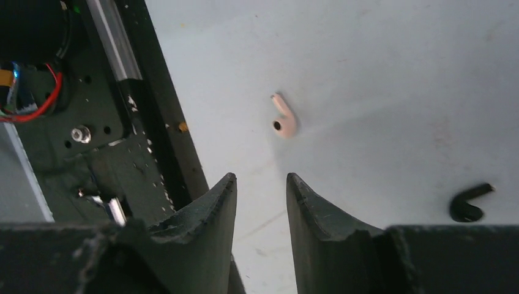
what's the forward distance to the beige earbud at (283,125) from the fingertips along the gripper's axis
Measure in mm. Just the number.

50

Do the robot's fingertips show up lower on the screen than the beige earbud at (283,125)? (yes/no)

Yes.

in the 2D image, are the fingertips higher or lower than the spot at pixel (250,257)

Higher.

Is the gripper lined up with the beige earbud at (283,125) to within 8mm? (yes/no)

No.

